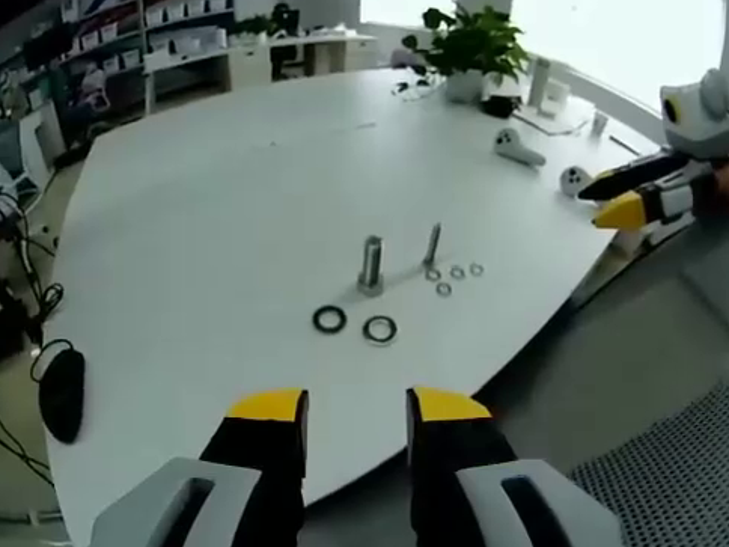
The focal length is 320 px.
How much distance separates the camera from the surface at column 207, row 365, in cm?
28.3 cm

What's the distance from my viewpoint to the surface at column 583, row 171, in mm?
516 mm

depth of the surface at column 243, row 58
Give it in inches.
88.4 in

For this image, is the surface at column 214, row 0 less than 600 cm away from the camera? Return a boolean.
True

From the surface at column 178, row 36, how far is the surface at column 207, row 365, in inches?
208.6 in

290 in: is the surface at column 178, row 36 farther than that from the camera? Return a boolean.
False

